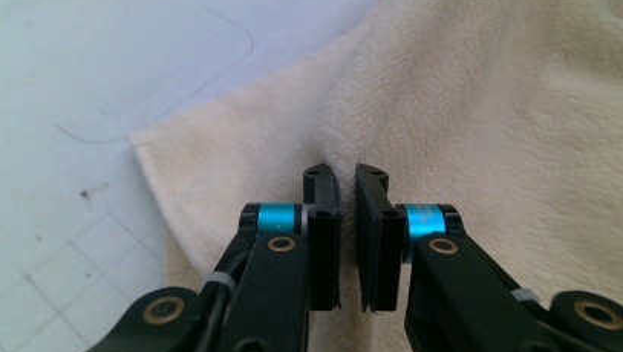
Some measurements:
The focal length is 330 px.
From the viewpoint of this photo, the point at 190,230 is 0.156m away.
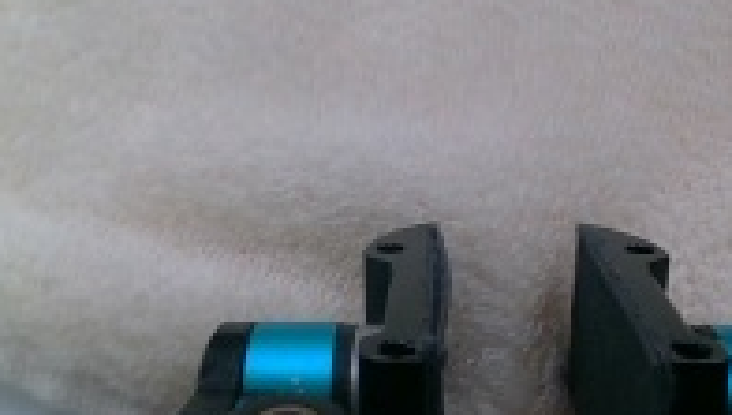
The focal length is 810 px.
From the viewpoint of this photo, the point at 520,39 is 0.137m away.
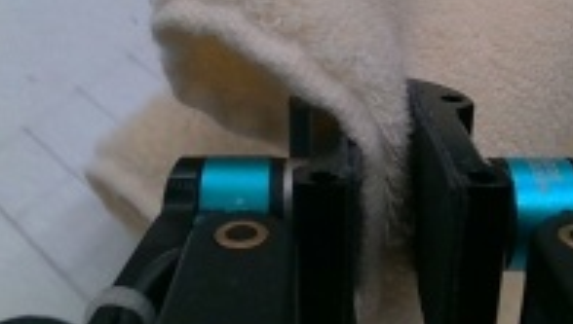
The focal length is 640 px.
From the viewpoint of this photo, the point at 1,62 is 0.206m away.
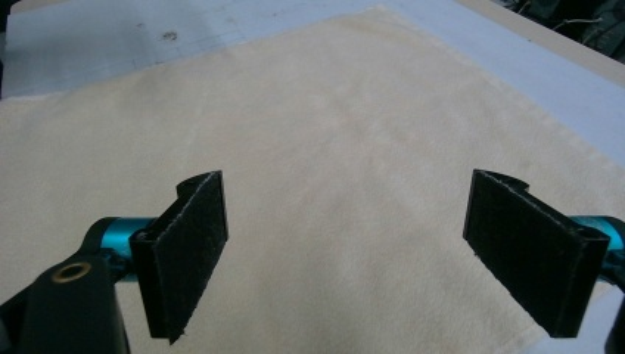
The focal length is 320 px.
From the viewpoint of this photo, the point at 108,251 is 0.071m away.
